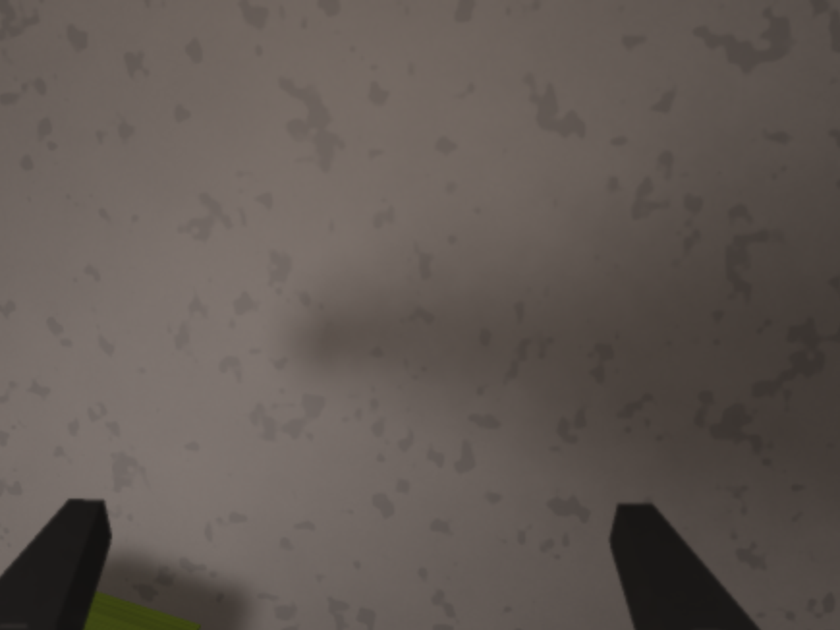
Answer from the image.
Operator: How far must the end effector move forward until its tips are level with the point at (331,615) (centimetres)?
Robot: Still 2.5 cm.
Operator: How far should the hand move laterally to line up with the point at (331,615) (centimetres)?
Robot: Should be 0.6 cm to the left.
